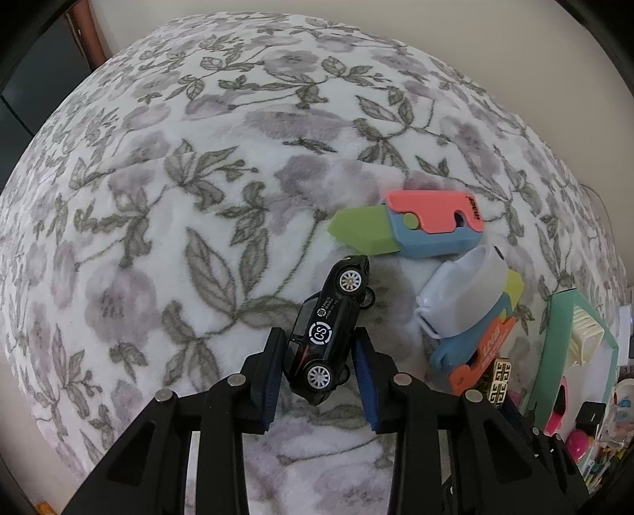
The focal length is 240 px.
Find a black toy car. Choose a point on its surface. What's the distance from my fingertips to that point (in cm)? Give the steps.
Where the fingertips would meet: at (315, 335), depth: about 13.1 cm
Black toy car: at (317, 349), depth: about 10.2 cm
Forward = object depth - fingertip depth = 10.2 - 13.1 = -2.9 cm
Right of the fingertips: about 0.1 cm
Down from the fingertips: about -0.1 cm
Distance = sqrt(forward^2 + right^2 + down^2) = sqrt((-2.9)^2 + 0.1^2 + (-0.1)^2) = 2.9 cm
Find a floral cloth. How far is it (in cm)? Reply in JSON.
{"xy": [168, 208], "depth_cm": 14.1}
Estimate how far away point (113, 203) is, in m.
0.139
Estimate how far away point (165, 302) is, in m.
0.127
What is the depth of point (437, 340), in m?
0.135
